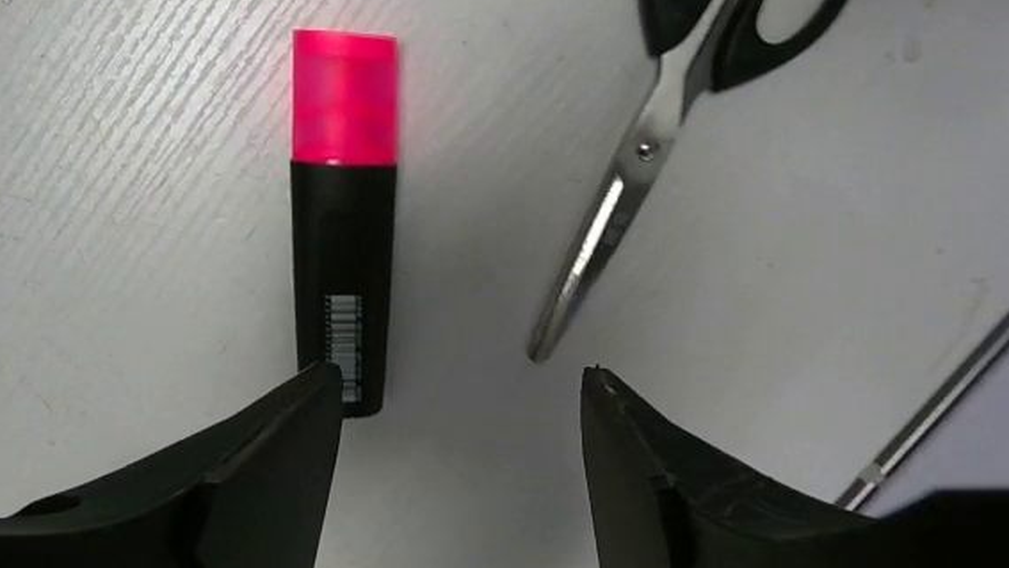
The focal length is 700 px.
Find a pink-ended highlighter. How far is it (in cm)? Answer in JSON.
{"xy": [344, 75], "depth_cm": 17.1}
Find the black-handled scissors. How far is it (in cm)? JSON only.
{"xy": [735, 56], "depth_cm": 19.9}
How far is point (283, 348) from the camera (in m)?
0.203
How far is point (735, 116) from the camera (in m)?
0.209
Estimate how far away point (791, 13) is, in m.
0.202
